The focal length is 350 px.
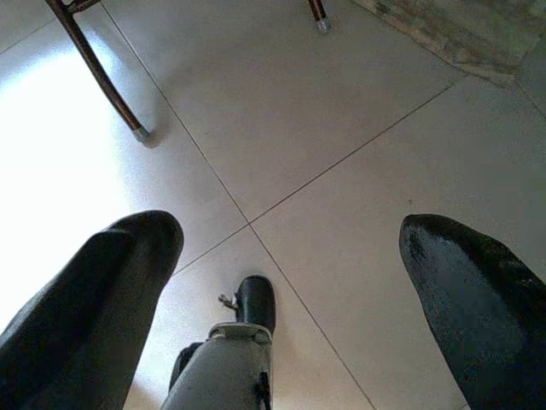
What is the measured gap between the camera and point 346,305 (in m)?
0.625

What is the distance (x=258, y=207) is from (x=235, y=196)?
0.151 feet

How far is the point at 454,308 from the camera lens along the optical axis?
0.076 m

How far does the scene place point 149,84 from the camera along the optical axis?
67.2 cm

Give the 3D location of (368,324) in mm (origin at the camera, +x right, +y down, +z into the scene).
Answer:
(171, 221, 621)

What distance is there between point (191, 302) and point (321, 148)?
0.373 metres

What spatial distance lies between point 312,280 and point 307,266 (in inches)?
1.03

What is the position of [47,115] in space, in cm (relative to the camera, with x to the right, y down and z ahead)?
(-44.3, -16.8, 67.6)

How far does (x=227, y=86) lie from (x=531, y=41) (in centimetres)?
60.3

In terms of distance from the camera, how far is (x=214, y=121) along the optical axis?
2.172 feet

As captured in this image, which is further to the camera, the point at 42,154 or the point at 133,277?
the point at 42,154

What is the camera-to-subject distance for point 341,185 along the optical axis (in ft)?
2.123

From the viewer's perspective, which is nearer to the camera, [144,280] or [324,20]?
[144,280]

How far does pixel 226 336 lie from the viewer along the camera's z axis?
14.72 inches

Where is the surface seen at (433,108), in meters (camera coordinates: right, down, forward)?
(0.311, -0.178, 0.665)

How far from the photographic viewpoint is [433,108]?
0.666 metres

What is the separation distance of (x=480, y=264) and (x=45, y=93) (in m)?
0.817

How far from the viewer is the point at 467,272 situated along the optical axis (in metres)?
0.070

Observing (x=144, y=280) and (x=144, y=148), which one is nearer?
(x=144, y=280)

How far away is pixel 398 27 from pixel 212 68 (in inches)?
14.92

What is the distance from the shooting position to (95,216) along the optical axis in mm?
651
